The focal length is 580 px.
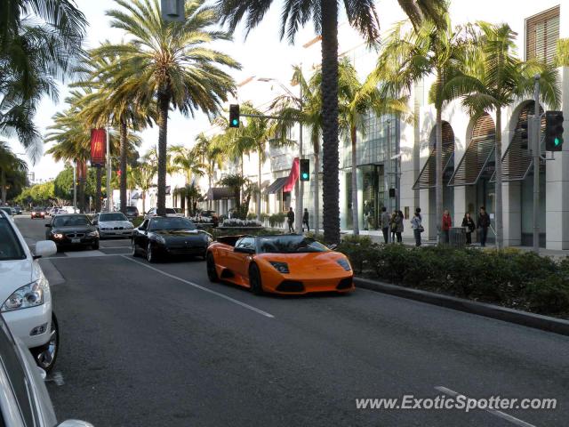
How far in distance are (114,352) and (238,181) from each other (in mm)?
43475

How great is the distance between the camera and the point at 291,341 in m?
7.34

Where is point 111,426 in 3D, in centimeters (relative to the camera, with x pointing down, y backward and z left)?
(165, -448, 134)

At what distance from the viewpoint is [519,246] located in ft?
82.4

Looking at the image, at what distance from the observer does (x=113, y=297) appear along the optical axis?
36.8ft

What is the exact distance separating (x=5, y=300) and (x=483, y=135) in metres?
24.9

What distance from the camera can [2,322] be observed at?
7.47 feet

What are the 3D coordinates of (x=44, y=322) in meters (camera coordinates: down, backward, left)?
(1.00, -5.31, 2.21)

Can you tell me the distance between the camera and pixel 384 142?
115 feet

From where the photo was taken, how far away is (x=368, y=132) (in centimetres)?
3666

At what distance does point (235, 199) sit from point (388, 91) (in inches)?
1253

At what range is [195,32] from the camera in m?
26.3

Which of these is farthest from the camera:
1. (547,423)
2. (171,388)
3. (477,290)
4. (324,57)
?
(324,57)

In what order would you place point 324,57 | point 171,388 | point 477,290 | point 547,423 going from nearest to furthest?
point 547,423
point 171,388
point 477,290
point 324,57

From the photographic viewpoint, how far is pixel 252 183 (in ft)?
173

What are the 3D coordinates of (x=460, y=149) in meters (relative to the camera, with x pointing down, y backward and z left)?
(-3.06, -27.86, -8.46)

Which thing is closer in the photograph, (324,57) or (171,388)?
(171,388)

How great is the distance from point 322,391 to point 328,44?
12.7m

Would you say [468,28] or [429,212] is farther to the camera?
[429,212]

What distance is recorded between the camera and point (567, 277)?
8.70m

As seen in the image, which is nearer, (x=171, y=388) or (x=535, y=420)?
(x=535, y=420)

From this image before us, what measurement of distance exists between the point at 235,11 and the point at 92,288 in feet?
32.7

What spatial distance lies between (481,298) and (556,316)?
1620 millimetres
